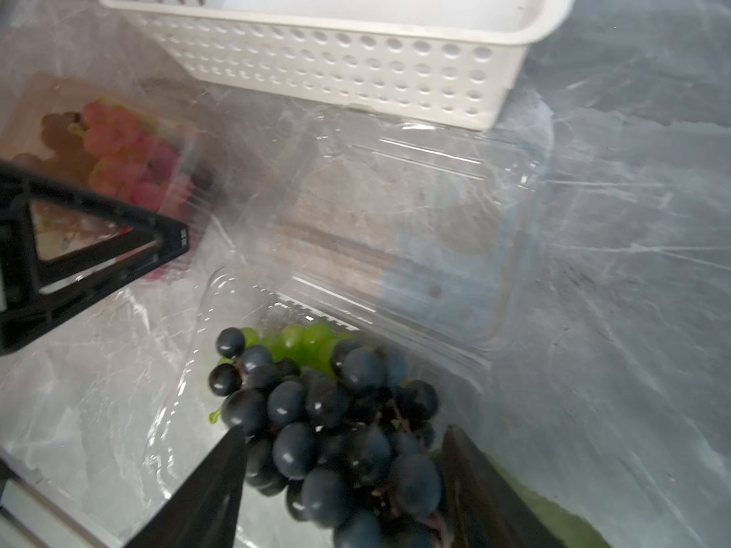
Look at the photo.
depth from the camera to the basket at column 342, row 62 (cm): 19
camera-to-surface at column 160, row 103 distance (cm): 29
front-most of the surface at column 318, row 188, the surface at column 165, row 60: surface at column 318, row 188
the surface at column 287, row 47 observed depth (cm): 20
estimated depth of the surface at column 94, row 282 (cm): 13
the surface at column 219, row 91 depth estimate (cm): 28
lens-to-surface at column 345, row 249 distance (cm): 23
